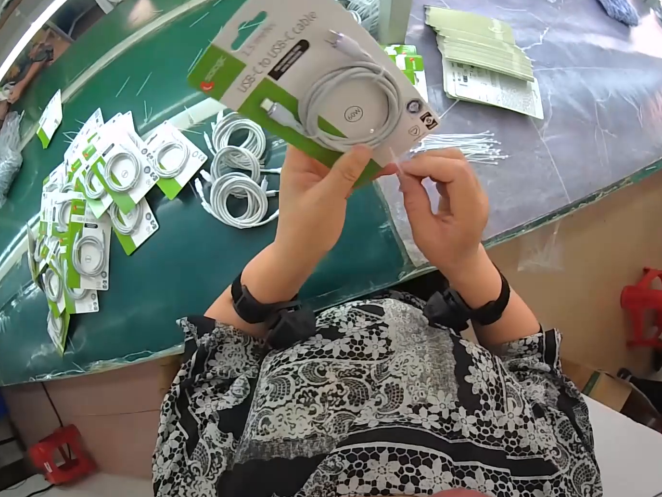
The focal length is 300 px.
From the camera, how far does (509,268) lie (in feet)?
3.673

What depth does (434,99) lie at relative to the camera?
0.453m

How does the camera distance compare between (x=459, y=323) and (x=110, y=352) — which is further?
(x=110, y=352)

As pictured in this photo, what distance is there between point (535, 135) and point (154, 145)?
0.755 m

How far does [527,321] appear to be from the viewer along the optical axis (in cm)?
30.0

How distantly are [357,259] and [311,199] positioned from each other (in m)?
0.229

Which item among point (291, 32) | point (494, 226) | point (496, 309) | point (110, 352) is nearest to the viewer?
point (291, 32)

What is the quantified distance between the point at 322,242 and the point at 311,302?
22.3 centimetres

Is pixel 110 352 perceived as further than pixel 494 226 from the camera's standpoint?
Yes

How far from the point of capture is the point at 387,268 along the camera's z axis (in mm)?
440

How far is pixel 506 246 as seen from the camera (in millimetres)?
1082

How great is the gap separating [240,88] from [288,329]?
0.223 metres

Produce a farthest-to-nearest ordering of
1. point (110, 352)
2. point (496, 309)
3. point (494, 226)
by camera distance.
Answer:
1. point (110, 352)
2. point (494, 226)
3. point (496, 309)

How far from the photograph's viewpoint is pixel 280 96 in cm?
18.1

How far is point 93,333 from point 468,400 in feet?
2.413

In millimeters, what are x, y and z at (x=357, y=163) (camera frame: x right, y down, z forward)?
(20, -66, 223)

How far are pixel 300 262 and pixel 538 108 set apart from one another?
20.24 inches

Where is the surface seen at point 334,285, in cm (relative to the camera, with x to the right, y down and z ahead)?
(0.6, 5.7, 45.0)

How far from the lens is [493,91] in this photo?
414mm

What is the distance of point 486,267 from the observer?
0.272 m

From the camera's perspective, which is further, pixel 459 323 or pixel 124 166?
pixel 124 166

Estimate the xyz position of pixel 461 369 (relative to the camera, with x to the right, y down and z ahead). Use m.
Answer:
(0.112, 0.106, 0.224)

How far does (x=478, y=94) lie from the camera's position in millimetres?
417
